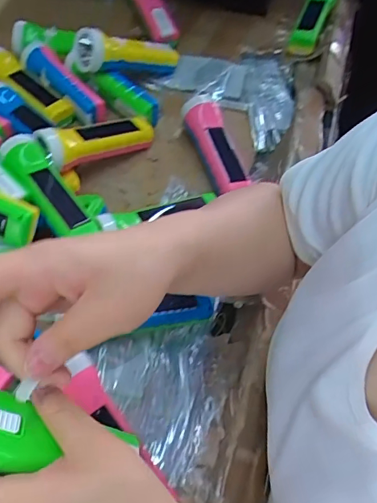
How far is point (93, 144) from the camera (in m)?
0.56
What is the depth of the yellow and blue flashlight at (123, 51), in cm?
68.3
